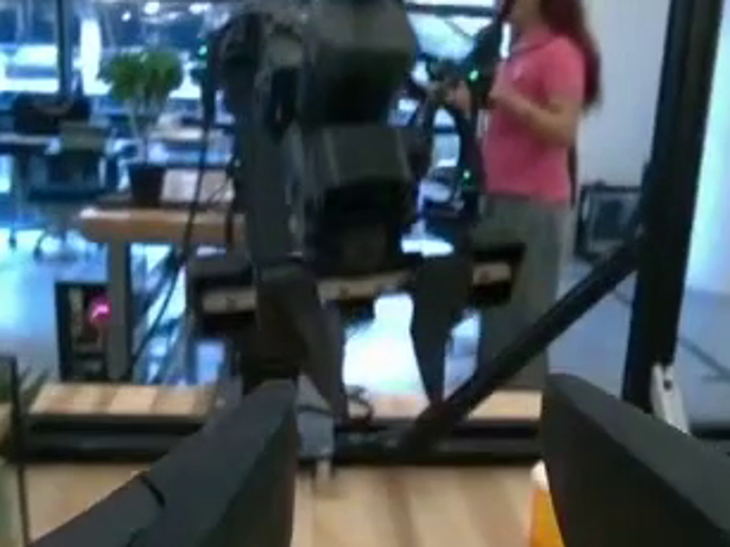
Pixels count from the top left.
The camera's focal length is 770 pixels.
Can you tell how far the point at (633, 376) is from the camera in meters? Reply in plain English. Relative to the camera, the point at (633, 376) sits at a depth of 0.744 m.
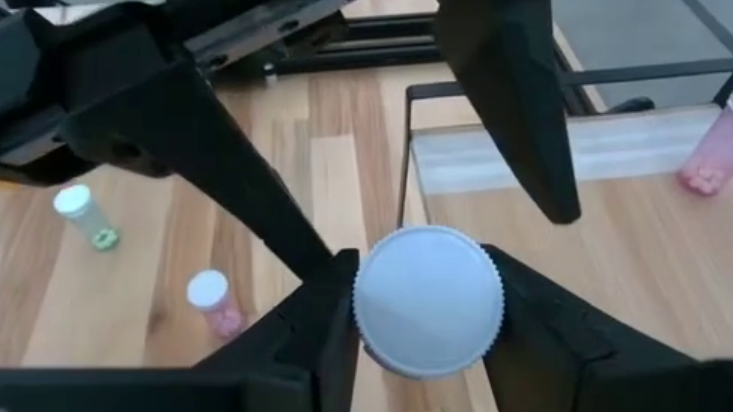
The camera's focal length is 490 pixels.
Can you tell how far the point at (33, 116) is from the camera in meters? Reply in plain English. Relative to the camera, the point at (33, 116) sits at a depth of 0.100 m.
